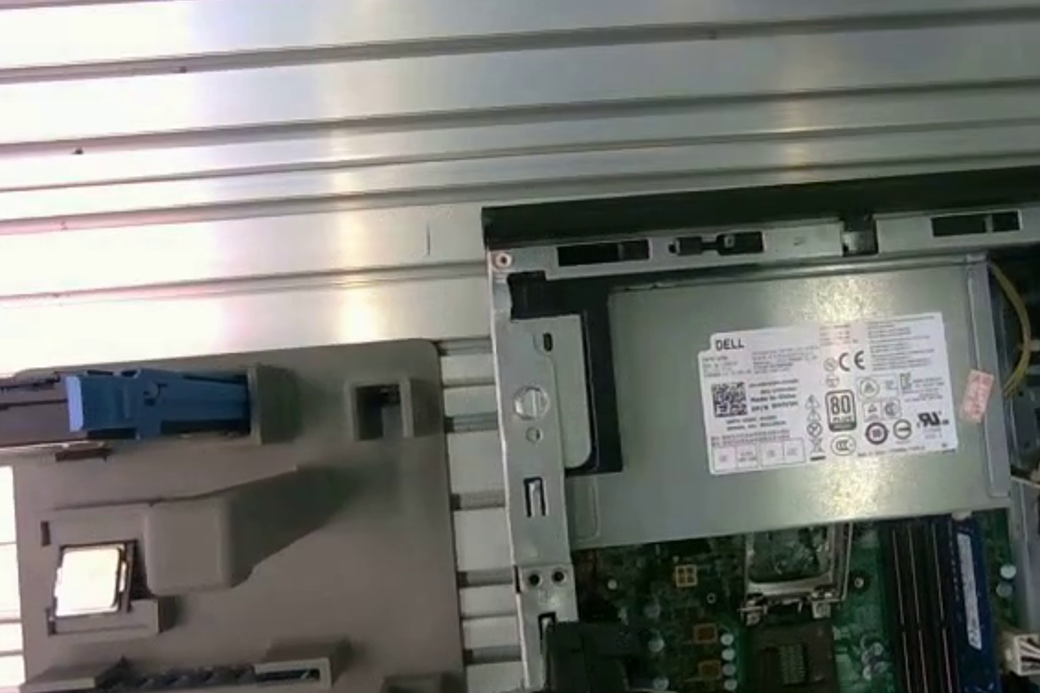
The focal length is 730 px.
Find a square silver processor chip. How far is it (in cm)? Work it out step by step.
Position in the image: (92, 570)
Endpoints: (56, 580), (125, 580)
Apparent size = 125 − 56 = 69 px
True size ≈ 3.4 cm
Depth = focal length × true size ÷ apparent size = 730 × 3.4 ÷ 69 = 36.0 cm
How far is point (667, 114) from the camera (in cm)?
38.8
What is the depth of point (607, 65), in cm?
38.9
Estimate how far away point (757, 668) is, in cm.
35.6
